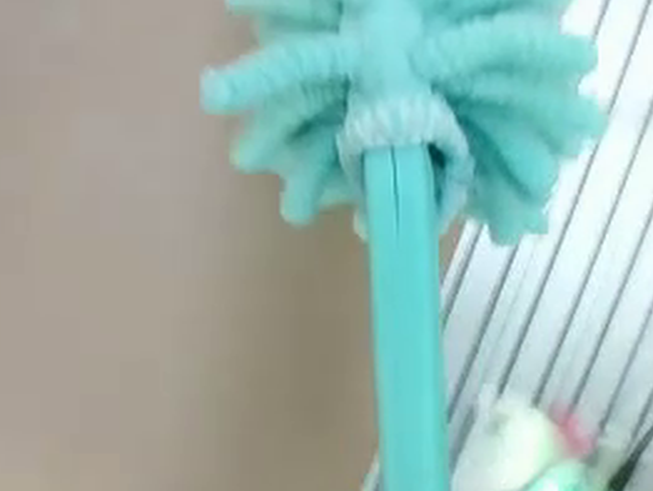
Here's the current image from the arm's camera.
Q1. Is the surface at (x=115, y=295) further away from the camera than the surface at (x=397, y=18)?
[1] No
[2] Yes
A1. [2]

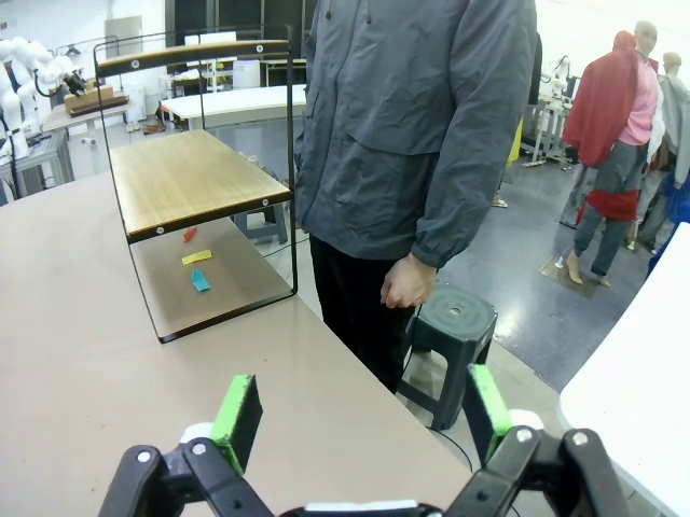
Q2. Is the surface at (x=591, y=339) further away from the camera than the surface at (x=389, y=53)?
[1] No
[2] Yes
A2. [2]

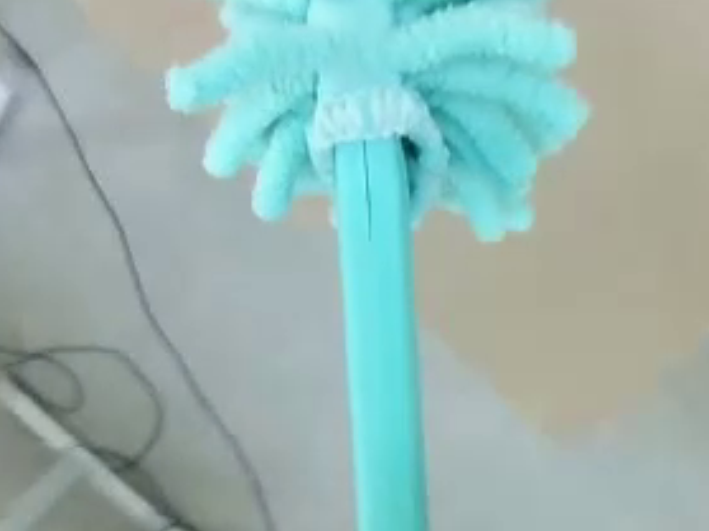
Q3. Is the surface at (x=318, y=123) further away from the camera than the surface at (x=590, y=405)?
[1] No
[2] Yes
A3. [1]

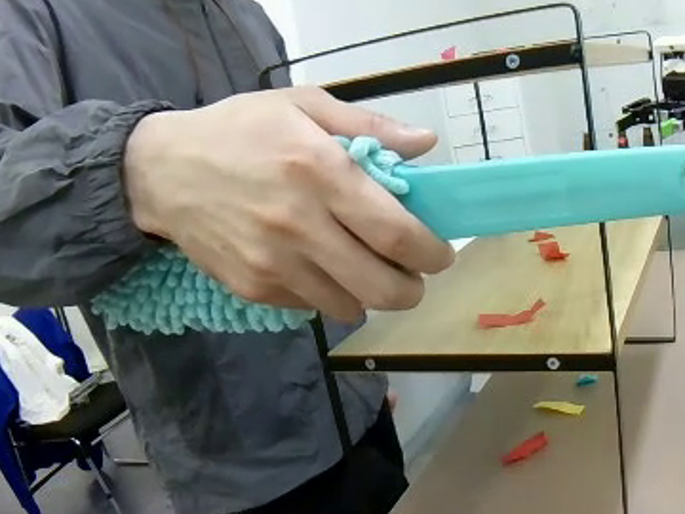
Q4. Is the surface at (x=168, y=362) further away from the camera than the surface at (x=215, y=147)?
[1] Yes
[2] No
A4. [1]

